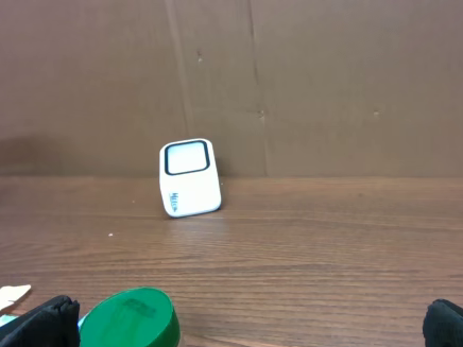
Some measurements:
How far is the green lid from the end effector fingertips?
17 centimeters
